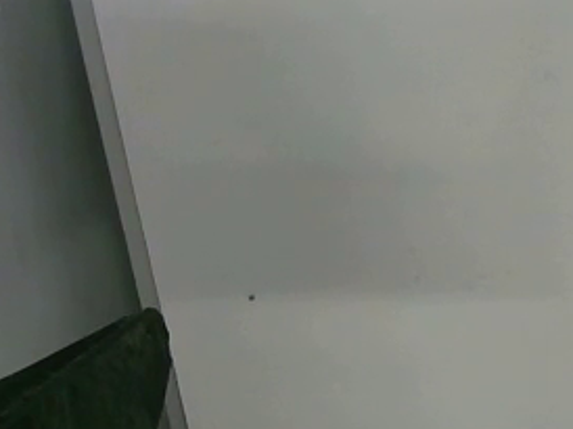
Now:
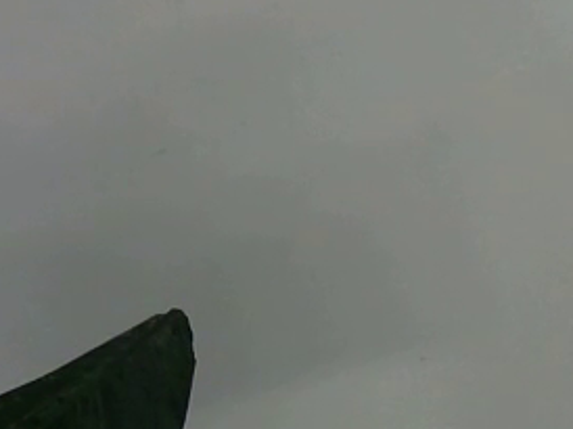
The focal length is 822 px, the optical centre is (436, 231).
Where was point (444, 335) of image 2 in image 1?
out of view
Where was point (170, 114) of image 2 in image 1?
out of view
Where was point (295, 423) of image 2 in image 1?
[498, 213]
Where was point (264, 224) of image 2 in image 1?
out of view
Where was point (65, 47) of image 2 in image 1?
out of view
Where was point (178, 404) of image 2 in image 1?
on the gripper
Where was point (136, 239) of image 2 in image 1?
out of view
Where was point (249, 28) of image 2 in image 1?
out of view
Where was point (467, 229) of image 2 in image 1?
out of view
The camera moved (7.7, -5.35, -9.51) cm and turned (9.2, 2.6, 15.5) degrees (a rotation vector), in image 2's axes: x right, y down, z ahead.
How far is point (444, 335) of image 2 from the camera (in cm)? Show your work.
Match in image 1: out of view, so can't triangulate
Depth ~ 36.0 cm
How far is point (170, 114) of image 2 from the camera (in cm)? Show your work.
Match in image 1: out of view, so can't triangulate
Depth ~ 34.1 cm
